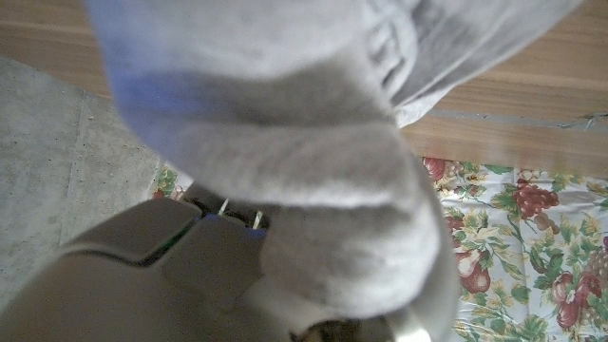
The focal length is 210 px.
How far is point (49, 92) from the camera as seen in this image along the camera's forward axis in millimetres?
303

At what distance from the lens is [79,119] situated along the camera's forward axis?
343 millimetres

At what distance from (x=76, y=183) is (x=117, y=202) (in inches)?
3.46

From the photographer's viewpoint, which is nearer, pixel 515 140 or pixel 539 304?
pixel 515 140

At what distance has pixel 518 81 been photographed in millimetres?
165

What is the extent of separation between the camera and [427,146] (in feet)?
1.30

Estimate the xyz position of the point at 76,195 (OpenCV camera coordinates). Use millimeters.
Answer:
(-373, 30, 351)

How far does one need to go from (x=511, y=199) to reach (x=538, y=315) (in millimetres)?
225

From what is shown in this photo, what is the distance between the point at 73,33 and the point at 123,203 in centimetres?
35.3

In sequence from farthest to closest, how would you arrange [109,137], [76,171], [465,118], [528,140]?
[109,137] > [76,171] > [528,140] > [465,118]

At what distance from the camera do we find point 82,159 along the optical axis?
0.35 m

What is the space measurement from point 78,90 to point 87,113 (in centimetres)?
3.5

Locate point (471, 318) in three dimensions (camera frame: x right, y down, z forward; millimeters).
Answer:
(388, 298, 475)

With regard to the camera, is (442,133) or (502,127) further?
(442,133)

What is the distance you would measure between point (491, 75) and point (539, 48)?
0.105 ft

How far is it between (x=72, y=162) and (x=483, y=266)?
82.5 centimetres

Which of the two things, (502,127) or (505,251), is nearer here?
(502,127)

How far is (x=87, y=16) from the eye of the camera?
0.520 ft

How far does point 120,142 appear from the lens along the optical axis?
41.9 cm

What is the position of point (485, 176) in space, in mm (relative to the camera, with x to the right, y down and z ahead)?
(433, 0, 489)

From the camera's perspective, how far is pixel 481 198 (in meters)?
0.49

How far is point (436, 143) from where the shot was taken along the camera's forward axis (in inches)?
14.50

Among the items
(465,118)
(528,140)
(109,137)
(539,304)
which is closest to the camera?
(465,118)
